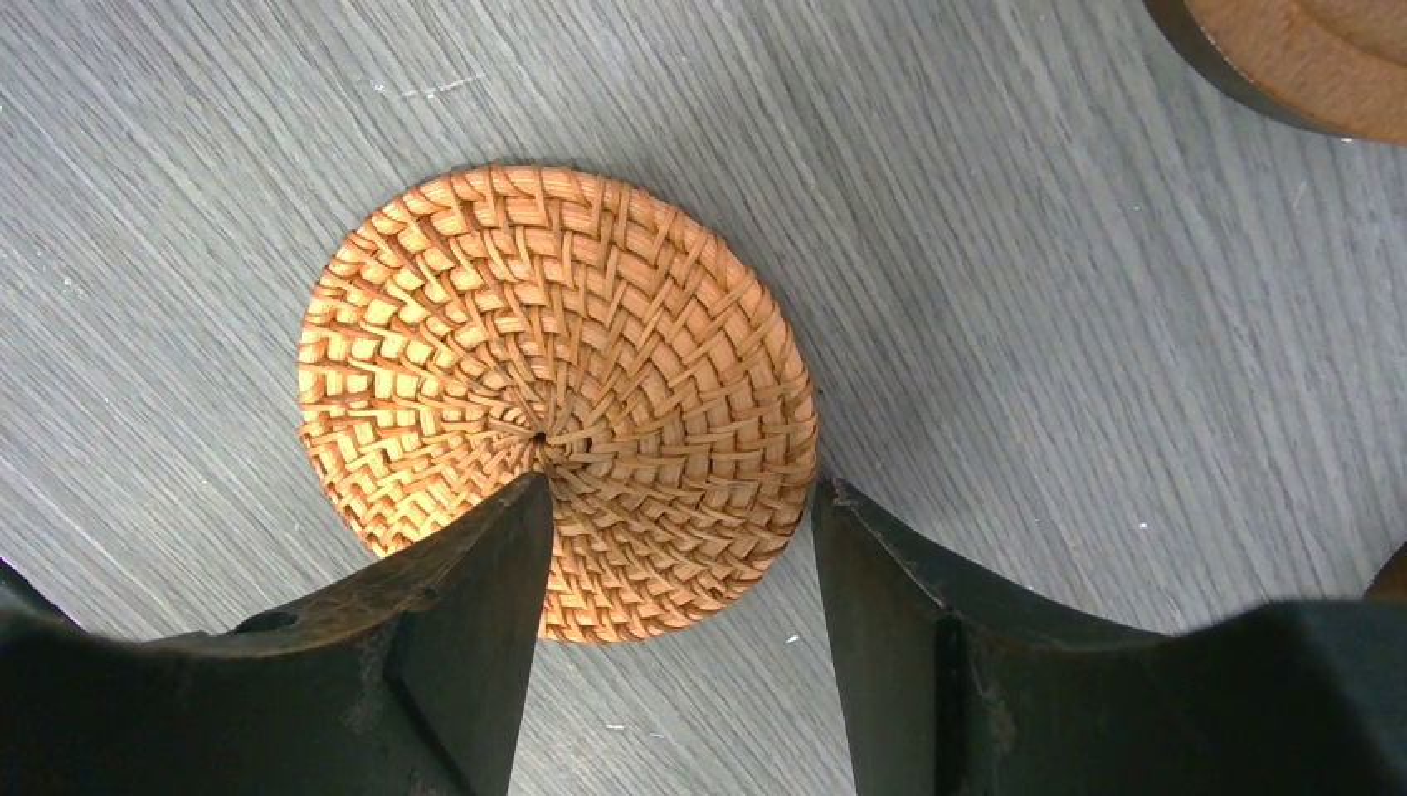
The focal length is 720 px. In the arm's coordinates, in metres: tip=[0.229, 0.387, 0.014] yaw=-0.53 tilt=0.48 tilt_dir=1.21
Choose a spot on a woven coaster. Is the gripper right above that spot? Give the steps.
Woven coaster: pixel (545, 330)
Spot straight below the gripper: (680, 493)
Error right in the picture ≈ -0.024 m
Error up in the picture ≈ 0.036 m
Picture right, in the arm's axes = (cos(yaw), sin(yaw)) = (cos(-0.53), sin(-0.53)) = (0.863, -0.506)
Picture up, in the arm's axes = (-sin(yaw), cos(yaw)) = (0.506, 0.863)
Move = error right × picture right + error up × picture up = -0.024 × (0.863, -0.506) + 0.036 × (0.506, 0.863) = (-0.002, 0.043) m
Target = tip + move = (0.229, 0.387) + (-0.002, 0.043) = (0.227, 0.430) m
Length of the move = √((-0.002)² + 0.043²) = 0.043 m
Lined up (within 0.02 m)? 0.043 ≥ 0.02, so no
